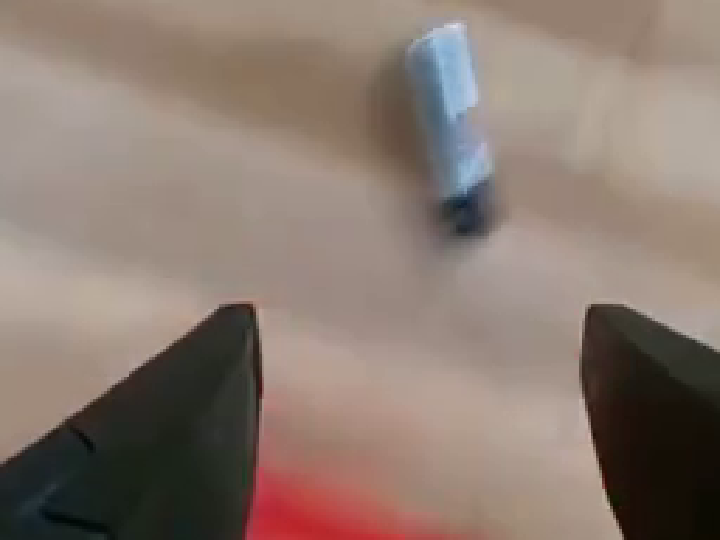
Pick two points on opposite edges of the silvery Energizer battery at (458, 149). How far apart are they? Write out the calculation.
Actual span ~ 4.9 cm
Opposite edges: (432, 33), (477, 233)
Span in pixels = sqrt((477 - 432)**2 + (233 - 33)**2) = 205 px
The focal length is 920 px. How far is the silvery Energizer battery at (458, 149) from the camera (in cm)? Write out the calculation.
Distance from the camera = focal length * actual span / span in pixels = 920 * 4.9 / 205 = 22.0 cm
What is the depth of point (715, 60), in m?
0.223
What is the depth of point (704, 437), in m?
0.078
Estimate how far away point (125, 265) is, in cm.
21.9
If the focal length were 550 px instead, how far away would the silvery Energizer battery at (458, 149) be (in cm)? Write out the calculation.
Distance from the camera = focal length * actual span / span in pixels = 550 * 4.9 / 205 = 13.1 cm
